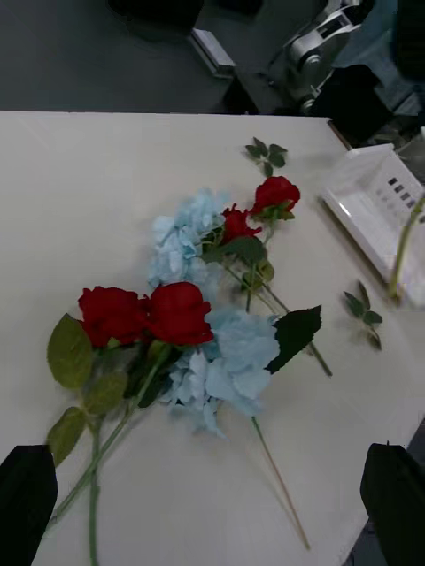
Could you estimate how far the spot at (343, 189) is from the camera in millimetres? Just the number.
872

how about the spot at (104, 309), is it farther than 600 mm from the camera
No

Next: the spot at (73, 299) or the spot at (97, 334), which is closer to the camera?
spot at (97, 334)

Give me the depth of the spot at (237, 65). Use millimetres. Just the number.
2755

